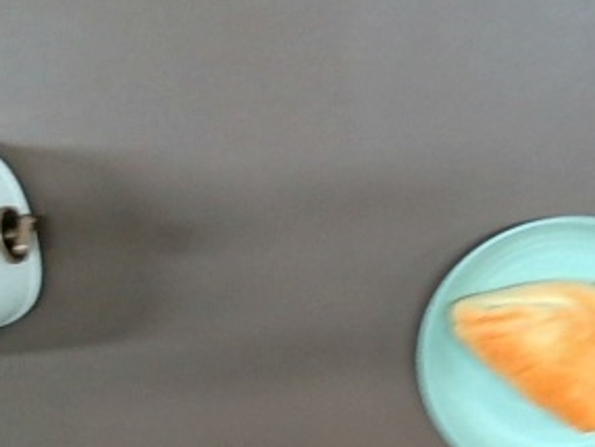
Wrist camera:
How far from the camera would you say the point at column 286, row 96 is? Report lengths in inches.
Somewhere near 22.1 inches.
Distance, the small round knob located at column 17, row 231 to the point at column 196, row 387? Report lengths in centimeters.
Roughly 16.7 centimeters in a straight line.
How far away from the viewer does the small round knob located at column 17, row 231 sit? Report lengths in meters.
Approximately 0.580 meters.
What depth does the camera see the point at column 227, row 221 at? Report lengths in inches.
Roughly 23.0 inches.
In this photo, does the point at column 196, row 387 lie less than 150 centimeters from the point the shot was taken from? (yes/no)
Yes.
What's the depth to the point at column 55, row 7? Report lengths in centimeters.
I'd say 58.5 centimeters.
